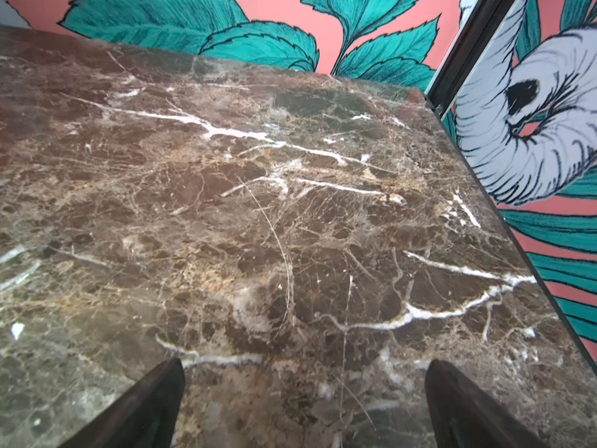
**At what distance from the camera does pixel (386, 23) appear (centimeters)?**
about 35.8 centimeters

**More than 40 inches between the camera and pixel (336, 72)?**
no

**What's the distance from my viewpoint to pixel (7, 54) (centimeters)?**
about 26.7 centimeters

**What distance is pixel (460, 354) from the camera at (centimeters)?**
about 16.2 centimeters

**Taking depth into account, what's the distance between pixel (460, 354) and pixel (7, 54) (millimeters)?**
about 482 millimeters

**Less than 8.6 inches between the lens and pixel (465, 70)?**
no

